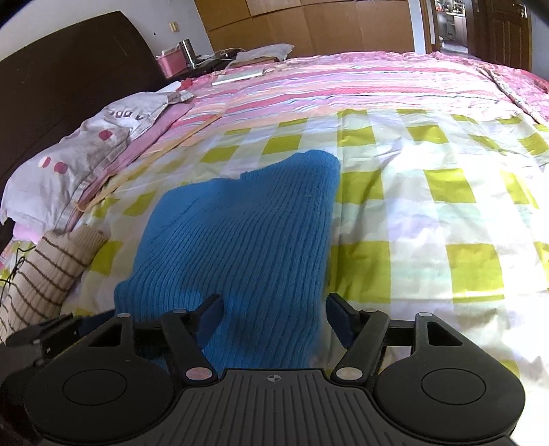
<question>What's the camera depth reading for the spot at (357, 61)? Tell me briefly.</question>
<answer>The depth at the spot at (357, 61) is 69.9 centimeters.</answer>
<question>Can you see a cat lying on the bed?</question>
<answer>No, there isn't one.</answer>
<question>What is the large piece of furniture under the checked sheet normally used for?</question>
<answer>Sleeping or resting on</answer>
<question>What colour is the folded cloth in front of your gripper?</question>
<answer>Dark blue</answer>
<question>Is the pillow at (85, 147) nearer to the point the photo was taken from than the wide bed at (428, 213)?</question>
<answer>No.</answer>
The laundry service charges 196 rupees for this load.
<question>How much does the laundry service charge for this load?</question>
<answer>The laundry service charges 196 rupees for this load.</answer>
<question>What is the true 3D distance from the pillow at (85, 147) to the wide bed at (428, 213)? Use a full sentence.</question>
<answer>Taking depth into account, the pillow at (85, 147) and the wide bed at (428, 213) are 68.7 centimeters apart.</answer>
